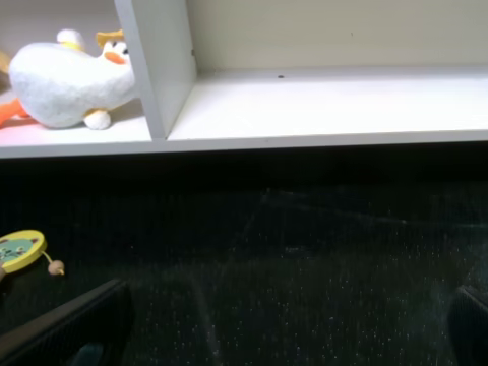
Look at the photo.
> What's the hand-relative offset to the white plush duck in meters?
0.195 left, then 0.015 up, then 0.216 forward
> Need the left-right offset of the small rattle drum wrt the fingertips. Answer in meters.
0.254 left
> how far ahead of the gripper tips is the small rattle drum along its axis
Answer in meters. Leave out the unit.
0.147
